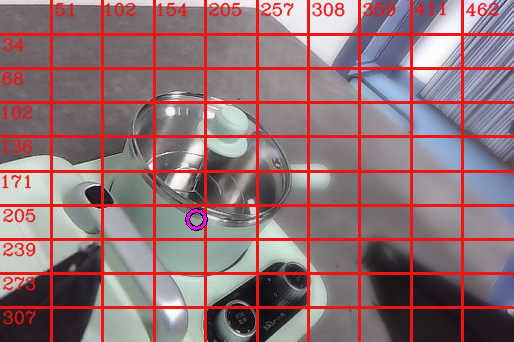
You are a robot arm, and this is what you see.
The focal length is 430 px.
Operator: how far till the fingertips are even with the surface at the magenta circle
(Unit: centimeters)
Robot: 19.6 cm.
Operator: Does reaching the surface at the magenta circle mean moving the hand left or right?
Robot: Left.
